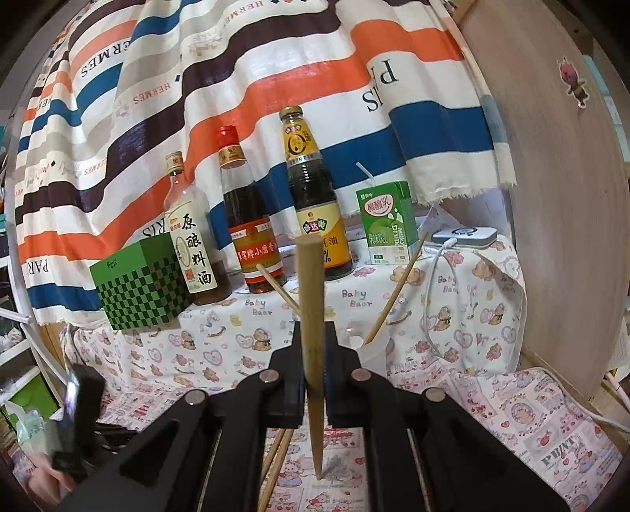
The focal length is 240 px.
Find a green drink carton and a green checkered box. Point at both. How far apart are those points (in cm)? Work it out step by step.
Green drink carton: pixel (388, 225), depth ≈ 29.9 cm
Green checkered box: pixel (142, 284), depth ≈ 29.8 cm
Offset in the image plane ≈ 36.4 cm
Depth offset = 29.9 - 29.8 = 0.1 cm
Distance = √(offset in the image plane² + depth offset²) = √(36.4² + 0.1²) = 36.4 cm
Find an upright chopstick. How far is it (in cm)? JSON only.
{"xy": [311, 295], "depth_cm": 7.5}
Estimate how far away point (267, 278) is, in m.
0.309
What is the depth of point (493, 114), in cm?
18.9
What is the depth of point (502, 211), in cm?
27.2
